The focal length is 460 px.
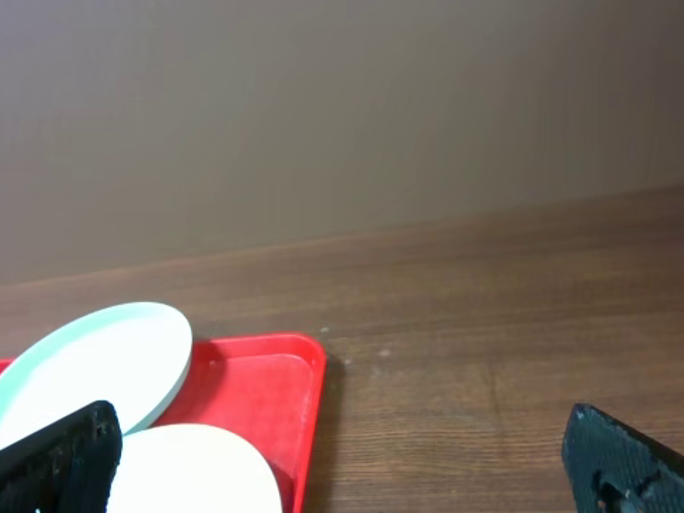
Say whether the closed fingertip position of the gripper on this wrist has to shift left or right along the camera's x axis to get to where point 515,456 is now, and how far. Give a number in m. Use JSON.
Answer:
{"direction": "right", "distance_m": 0.106}

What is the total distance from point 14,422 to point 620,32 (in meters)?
0.681

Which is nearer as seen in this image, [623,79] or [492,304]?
[492,304]

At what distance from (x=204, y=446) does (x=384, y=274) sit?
10.39 inches

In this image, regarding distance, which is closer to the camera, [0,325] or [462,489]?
[462,489]

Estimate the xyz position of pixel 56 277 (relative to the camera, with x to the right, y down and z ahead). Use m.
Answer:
(-0.421, 0.030, 0.677)

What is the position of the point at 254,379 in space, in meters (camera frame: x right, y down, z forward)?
(-0.074, 0.103, 0.388)

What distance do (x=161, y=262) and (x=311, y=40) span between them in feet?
1.187

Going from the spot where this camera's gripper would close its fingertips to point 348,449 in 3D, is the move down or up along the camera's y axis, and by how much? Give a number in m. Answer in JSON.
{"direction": "down", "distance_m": 0.095}

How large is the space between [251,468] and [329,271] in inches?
10.90

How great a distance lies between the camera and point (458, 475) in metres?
0.277

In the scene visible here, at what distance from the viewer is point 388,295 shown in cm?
46.6

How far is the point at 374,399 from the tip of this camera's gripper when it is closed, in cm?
26.1

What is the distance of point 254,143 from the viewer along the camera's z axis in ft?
1.837

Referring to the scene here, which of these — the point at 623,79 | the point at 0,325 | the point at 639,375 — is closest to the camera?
the point at 639,375

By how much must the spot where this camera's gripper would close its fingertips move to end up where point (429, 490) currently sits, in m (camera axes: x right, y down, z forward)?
(0.052, 0.104, 0.177)

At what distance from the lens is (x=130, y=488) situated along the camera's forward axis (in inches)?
12.09

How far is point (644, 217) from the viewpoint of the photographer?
1.648 feet

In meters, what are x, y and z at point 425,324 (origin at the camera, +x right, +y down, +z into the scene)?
(0.074, 0.060, 0.414)

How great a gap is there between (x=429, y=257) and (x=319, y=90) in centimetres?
22.6

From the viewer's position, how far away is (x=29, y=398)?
1.335 ft

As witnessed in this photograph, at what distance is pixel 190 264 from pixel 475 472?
0.467m

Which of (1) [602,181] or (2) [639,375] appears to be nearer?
(2) [639,375]

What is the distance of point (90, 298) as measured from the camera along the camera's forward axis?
1.941ft

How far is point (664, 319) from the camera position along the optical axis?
360mm

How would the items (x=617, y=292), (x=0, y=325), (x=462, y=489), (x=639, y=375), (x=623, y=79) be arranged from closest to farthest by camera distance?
(x=462, y=489), (x=639, y=375), (x=617, y=292), (x=623, y=79), (x=0, y=325)

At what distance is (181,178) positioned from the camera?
59.0 cm
